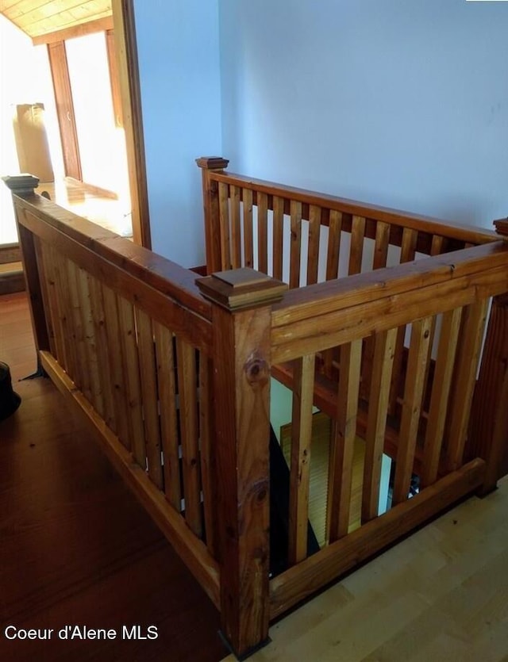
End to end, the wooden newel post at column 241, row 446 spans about 0.98 m.
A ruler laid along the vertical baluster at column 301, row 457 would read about 0.57 m.
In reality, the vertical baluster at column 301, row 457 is 0.05 m wide.
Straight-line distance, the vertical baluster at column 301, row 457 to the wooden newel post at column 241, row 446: 0.26 m.
